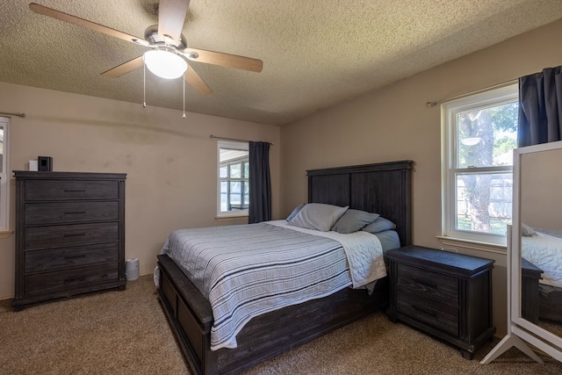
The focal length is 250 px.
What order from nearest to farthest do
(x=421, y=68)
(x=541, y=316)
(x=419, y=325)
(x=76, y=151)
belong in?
1. (x=541, y=316)
2. (x=419, y=325)
3. (x=421, y=68)
4. (x=76, y=151)

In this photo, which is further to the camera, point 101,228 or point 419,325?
point 101,228

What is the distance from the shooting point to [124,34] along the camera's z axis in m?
1.52

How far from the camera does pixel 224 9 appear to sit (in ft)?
5.62

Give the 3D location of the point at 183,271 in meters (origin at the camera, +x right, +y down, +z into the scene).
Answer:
(-0.89, 0.76, 2.30)

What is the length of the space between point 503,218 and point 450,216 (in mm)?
397

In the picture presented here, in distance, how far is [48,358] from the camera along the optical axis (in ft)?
6.11

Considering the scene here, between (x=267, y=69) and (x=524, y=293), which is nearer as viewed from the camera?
(x=524, y=293)

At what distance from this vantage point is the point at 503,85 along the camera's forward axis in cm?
208

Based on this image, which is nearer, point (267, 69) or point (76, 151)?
point (267, 69)

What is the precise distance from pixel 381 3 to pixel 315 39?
542mm

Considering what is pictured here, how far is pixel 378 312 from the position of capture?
2531mm

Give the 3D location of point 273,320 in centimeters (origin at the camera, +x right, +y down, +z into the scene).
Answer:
(-5, 96, 184)

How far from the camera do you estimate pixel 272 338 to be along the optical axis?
1.84 metres

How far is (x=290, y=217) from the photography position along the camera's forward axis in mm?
3562

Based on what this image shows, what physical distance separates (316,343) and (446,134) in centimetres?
227

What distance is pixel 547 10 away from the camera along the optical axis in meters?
1.73

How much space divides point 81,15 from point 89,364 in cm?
245

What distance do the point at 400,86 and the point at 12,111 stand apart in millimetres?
4431

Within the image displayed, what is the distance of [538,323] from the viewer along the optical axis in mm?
1662

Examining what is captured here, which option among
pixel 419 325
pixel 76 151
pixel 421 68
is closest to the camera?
pixel 419 325

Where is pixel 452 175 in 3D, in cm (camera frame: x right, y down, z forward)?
(167, -12, 247)

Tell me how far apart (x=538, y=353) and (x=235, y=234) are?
8.60ft
